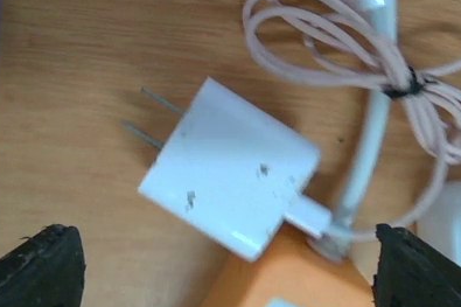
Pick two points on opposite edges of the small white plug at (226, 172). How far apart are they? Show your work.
Real size ≈ 4.0 cm
Edges: (193, 226), (264, 113)
Size in the image = √((264 - 193)² + (226 - 113)²) = 133 px
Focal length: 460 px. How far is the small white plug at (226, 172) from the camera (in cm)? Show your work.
Distance from the camera = focal length × real size / size in the image = 460 × 4.0 / 133 = 13.8 cm
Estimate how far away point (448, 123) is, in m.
0.162
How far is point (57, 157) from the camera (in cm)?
15.7
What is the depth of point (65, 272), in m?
0.086
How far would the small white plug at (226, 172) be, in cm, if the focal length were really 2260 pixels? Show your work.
Distance from the camera = focal length × real size / size in the image = 2260 × 4.0 / 133 = 68.0 cm
